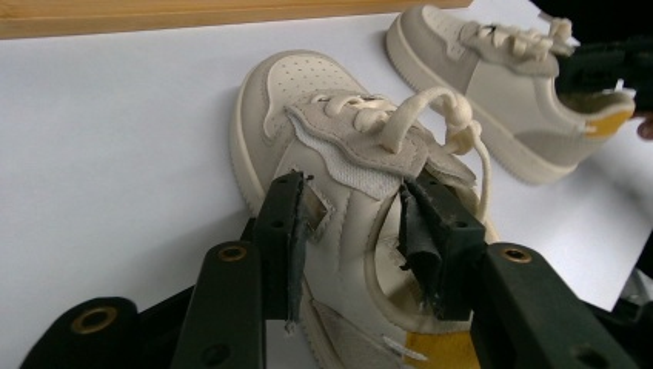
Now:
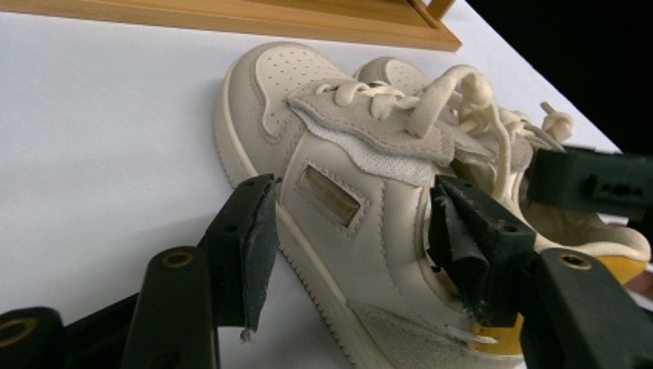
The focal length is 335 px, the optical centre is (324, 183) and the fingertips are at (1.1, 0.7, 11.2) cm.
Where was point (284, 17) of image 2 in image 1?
[311, 0]
